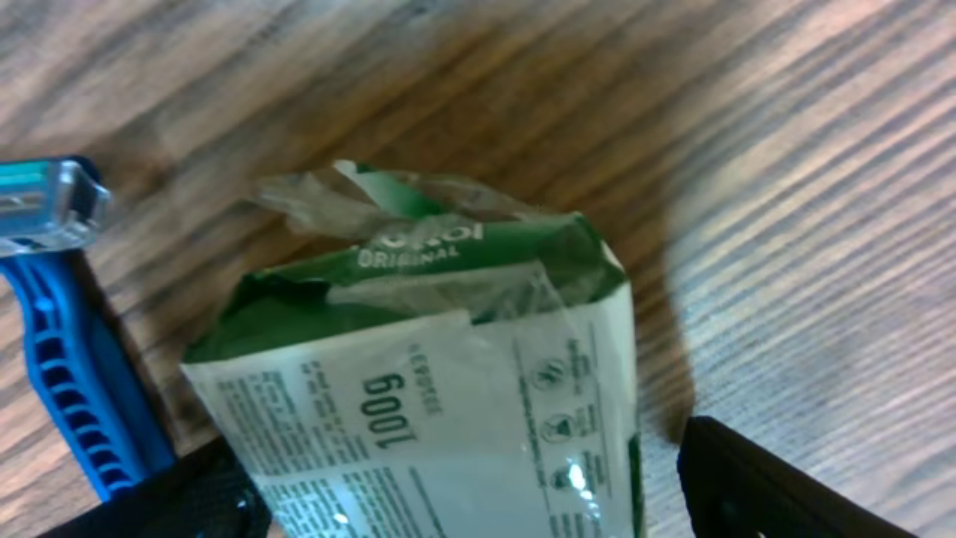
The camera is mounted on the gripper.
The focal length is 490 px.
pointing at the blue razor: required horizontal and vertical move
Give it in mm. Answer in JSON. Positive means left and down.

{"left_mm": 51, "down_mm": -55}

